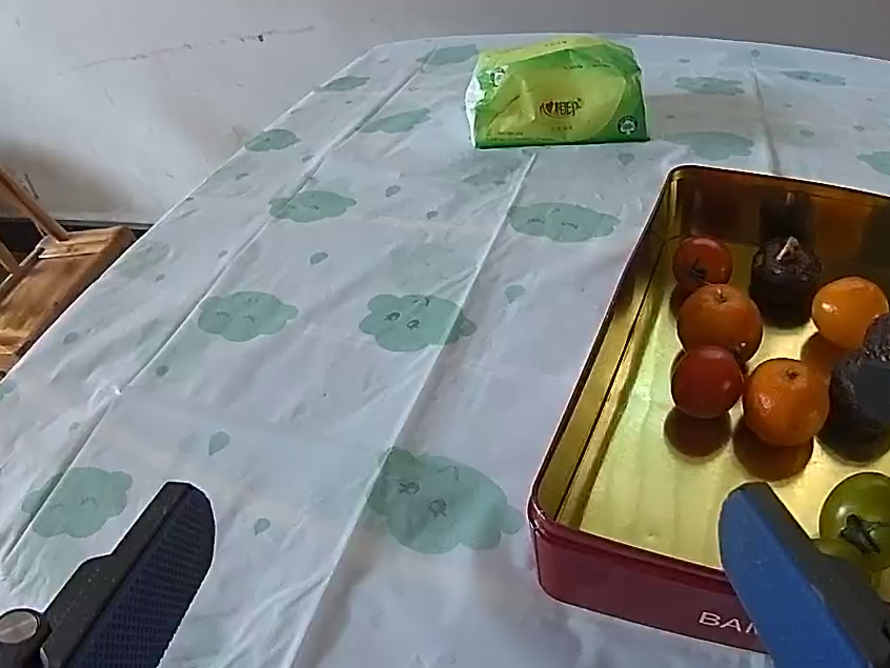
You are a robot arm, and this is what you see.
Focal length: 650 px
### Give me the longest visible dimension of the green tissue pack.
5.2 inches.

### Depth estimate for the green tissue pack, please.
18.1 inches.

### I want to know how far the green tomato @ <870, 511> is from the camera.
7.3 inches.

